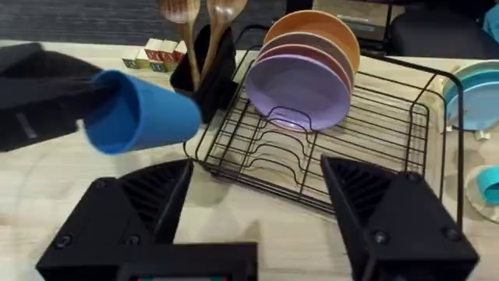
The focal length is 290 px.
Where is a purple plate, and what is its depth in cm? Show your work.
Position in the image: (297, 90)
Opposite edges: (246, 92), (348, 92)
Size in pixels = 348 - 246 = 102 px
Real size ≈ 17.2 cm
Depth = focal length · real size / size in pixels = 290 · 17.2 / 102 = 48.9 cm
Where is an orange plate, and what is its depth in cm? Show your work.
Position in the image: (317, 23)
Opposite edges: (276, 22), (359, 47)
Size in pixels = √((359 - 276)² + (47 - 22)²) = 87 px
Real size ≈ 14.5 cm
Depth = focal length · real size / size in pixels = 290 · 14.5 / 87 = 48.3 cm
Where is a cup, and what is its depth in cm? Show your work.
Position in the image: (148, 118)
Opposite edges: (128, 151), (152, 85)
Size in pixels = √((152 - 128)² + (151 - 85)²) = 70 px
Real size ≈ 6.3 cm
Depth = focal length · real size / size in pixels = 290 · 6.3 / 70 = 26.1 cm
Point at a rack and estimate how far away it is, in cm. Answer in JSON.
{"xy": [252, 152], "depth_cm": 52.7}
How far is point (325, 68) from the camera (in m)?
0.398
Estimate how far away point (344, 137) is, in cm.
54.2
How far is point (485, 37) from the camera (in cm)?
125.7
